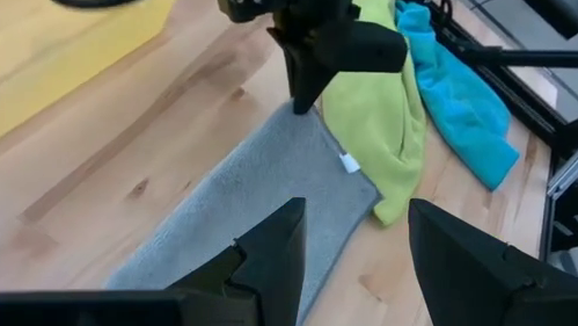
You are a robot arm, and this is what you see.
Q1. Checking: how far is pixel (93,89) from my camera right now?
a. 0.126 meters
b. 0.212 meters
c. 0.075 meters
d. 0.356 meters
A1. d.

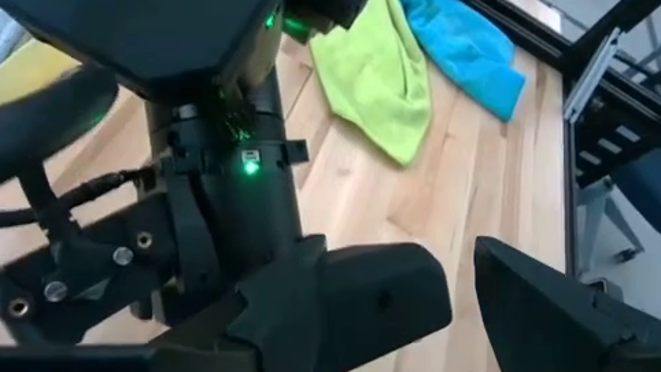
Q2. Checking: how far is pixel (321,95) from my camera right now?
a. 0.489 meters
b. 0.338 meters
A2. a.

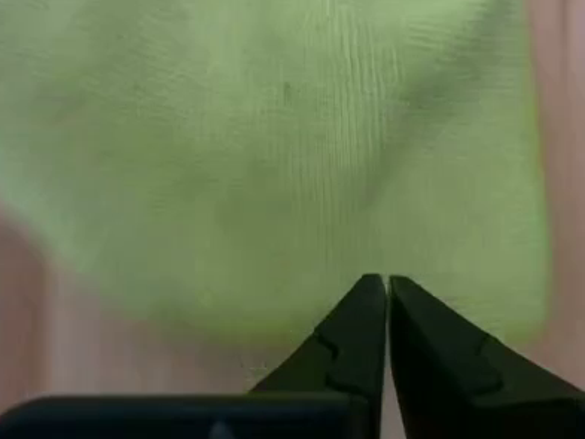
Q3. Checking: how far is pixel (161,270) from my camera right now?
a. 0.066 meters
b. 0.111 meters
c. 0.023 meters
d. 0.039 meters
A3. b.

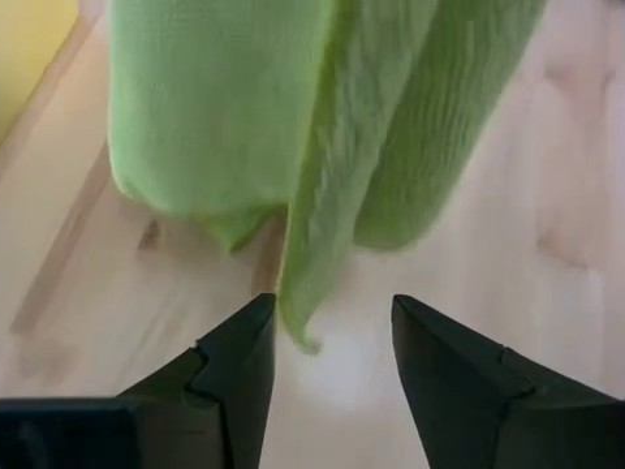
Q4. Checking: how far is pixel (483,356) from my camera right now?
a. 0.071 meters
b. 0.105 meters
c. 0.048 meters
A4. a.

